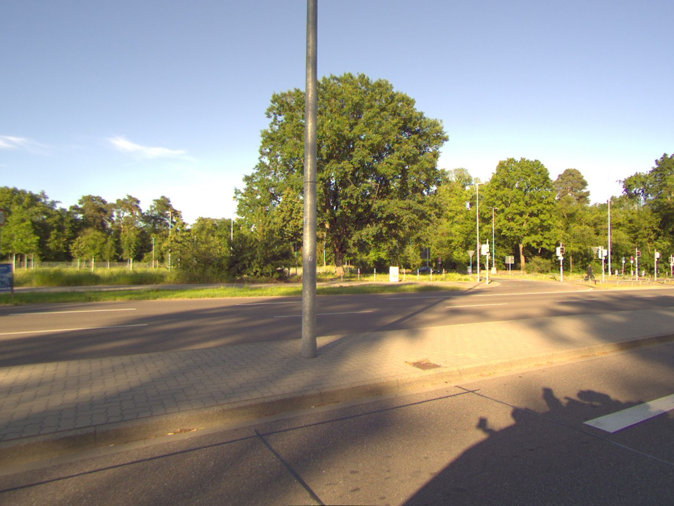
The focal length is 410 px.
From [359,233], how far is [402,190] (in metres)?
6.13

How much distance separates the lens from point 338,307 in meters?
11.8

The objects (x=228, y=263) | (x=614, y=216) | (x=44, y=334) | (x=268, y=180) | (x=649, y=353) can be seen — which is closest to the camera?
(x=649, y=353)

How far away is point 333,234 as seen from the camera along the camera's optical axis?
4270 centimetres

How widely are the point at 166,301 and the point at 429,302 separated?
341 inches

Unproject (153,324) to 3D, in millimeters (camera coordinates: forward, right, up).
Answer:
(8529, -3795, -1413)

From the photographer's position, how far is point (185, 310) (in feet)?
36.1

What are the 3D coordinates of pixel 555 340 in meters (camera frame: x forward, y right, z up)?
(6.93, 3.65, -1.40)

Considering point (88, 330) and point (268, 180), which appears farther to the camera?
point (268, 180)

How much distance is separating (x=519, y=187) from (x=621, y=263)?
901 inches

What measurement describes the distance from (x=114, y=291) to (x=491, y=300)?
46.1ft

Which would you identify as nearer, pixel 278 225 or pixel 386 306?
pixel 386 306

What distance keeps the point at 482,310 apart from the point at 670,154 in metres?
89.3

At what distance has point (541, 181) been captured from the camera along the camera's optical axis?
75.9 meters

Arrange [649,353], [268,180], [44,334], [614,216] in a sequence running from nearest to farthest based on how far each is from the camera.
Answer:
[649,353] < [44,334] < [268,180] < [614,216]

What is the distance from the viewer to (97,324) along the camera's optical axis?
27.7ft

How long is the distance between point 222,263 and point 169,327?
1892cm

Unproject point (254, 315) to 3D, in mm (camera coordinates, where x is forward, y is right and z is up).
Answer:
(10103, -2022, -1465)

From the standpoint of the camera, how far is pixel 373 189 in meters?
41.7

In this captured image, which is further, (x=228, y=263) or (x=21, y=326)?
(x=228, y=263)

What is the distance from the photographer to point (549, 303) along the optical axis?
14.0m

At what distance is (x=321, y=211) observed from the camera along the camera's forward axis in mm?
39188

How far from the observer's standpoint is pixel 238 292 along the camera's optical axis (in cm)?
1708
